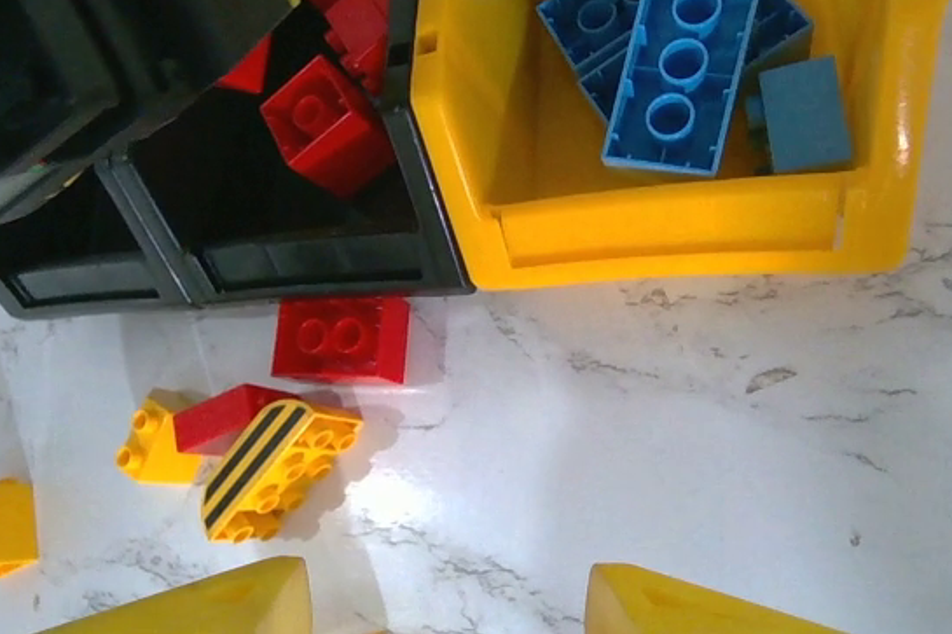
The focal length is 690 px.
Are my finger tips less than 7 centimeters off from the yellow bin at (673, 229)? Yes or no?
no

